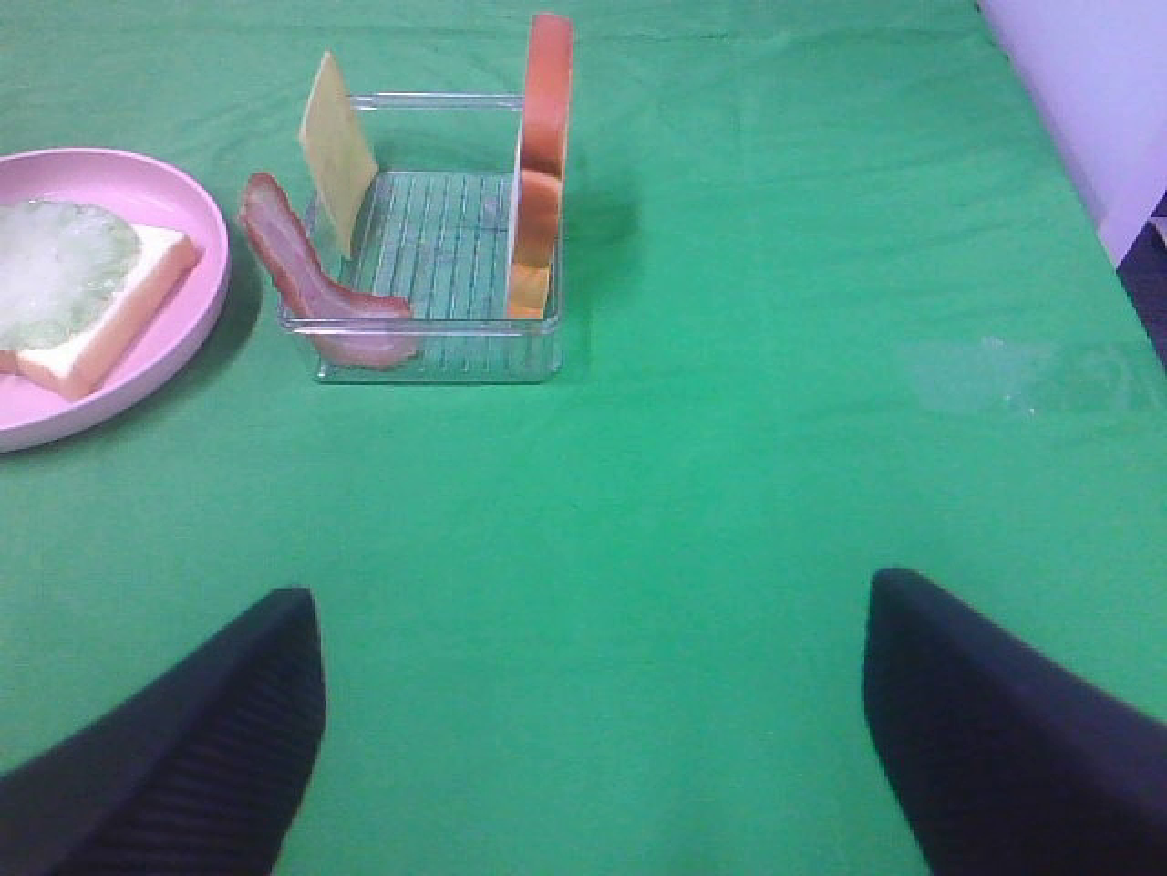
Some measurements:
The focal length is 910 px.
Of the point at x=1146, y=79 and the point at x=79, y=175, the point at x=1146, y=79 is higher.
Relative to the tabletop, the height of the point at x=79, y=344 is 2.1 cm.
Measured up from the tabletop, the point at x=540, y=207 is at 8.2 cm.
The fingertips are 23.7 cm off the tabletop.
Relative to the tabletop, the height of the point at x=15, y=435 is 2.2 cm.
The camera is 35.1 cm above the tabletop.
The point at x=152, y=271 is 2.0 cm above the tabletop.
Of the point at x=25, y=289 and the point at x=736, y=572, the point at x=736, y=572 is lower.
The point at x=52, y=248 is 2.7 cm above the tabletop.
